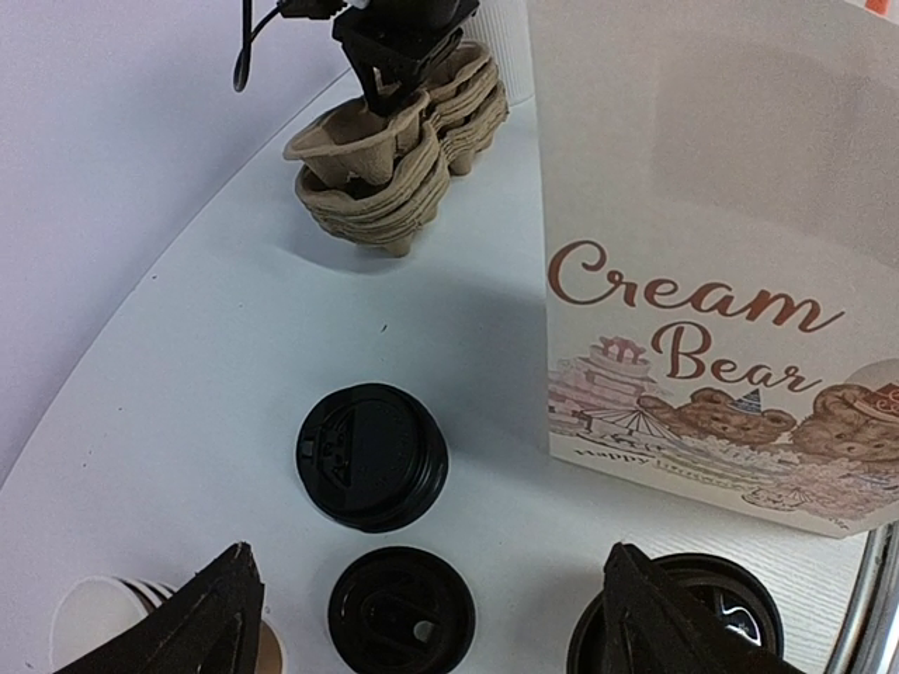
Report the depth value at the single lid. In mm, please. Roughly is fine. Digits only.
242
If I want the fingers aimed exactly at the single lid, how do I shift them without going forward in mm? Roughly is fine.
left 19; down 162
